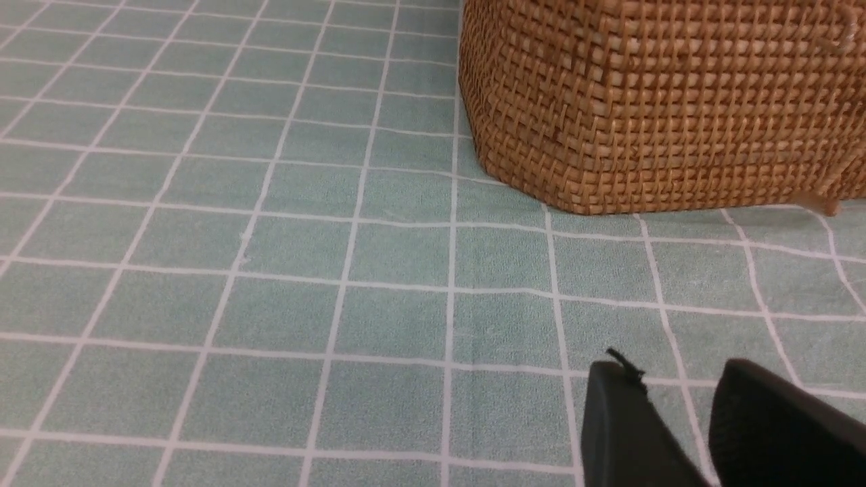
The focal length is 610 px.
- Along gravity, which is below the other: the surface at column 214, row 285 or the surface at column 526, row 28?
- the surface at column 214, row 285
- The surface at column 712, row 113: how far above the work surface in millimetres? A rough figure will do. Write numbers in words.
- sixty millimetres
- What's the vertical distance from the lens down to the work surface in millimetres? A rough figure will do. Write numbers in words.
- two hundred five millimetres
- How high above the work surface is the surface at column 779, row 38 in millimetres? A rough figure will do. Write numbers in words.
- ninety-five millimetres
